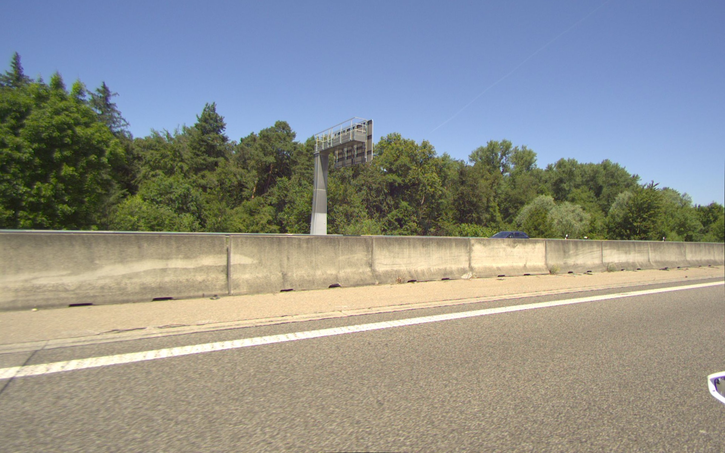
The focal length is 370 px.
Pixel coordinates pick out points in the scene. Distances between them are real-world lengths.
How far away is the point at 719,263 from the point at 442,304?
62.8ft

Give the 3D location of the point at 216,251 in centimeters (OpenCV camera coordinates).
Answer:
(-295, 43, 739)

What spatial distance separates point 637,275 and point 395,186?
64954mm

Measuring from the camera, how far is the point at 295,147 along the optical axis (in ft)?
198

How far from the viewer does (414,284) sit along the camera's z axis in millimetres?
8992

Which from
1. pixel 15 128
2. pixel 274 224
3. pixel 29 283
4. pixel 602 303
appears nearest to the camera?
pixel 29 283

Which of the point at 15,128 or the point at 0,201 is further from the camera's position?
the point at 0,201

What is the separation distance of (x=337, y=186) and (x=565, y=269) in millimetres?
30376

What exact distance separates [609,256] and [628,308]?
8.93m

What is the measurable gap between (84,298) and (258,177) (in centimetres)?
6023

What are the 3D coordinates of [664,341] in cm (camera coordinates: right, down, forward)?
(412, 148, 512)

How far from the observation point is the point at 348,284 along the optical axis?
8.76m

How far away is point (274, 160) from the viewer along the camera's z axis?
65.6m

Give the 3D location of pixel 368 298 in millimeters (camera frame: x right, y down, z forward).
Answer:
(67, 1322, 7452)

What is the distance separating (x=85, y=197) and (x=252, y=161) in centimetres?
4468

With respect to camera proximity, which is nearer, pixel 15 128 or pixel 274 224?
pixel 15 128

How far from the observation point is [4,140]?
2147 centimetres

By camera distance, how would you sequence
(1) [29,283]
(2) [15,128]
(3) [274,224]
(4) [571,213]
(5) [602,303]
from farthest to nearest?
(4) [571,213] → (3) [274,224] → (2) [15,128] → (5) [602,303] → (1) [29,283]

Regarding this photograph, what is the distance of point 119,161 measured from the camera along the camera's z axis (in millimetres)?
26840

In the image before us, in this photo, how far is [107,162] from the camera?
2498 centimetres

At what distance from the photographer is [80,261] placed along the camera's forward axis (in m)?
6.28

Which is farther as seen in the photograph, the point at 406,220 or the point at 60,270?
the point at 406,220

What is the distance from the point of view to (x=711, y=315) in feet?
22.3
